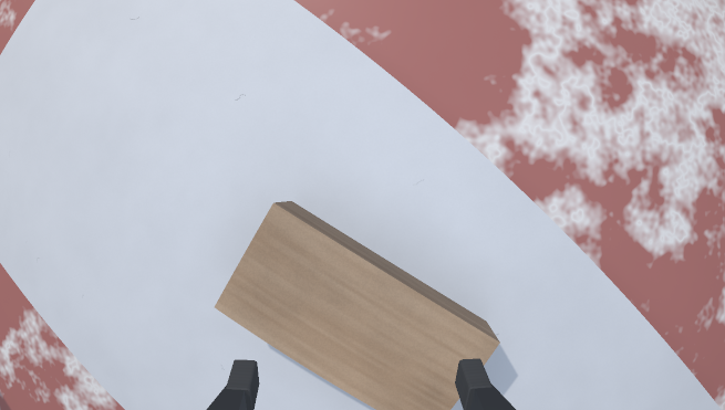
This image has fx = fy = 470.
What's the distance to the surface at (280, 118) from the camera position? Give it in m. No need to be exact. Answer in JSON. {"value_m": 0.23}
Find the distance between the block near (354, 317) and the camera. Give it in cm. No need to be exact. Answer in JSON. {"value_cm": 20}
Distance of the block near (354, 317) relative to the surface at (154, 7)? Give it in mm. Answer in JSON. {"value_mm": 206}
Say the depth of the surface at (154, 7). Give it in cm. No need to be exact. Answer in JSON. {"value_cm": 24}
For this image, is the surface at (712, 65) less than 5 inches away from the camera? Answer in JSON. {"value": false}
